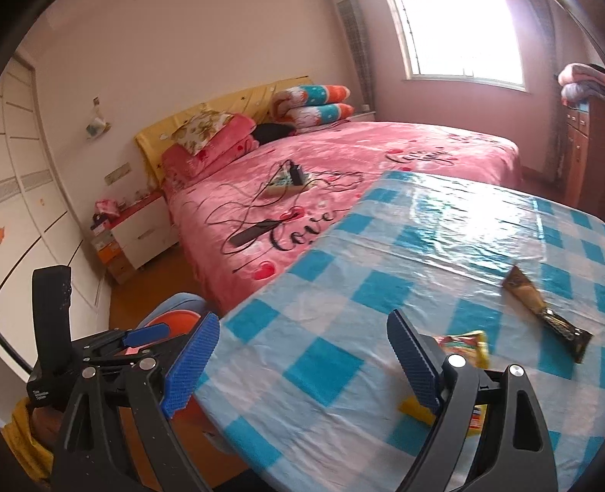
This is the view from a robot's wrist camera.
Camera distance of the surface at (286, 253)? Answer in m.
0.514
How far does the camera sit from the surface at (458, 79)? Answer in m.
1.592
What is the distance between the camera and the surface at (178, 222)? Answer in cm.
111.6
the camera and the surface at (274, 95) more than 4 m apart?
No.
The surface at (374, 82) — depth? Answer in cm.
237.7
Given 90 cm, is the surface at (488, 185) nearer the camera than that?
Yes.
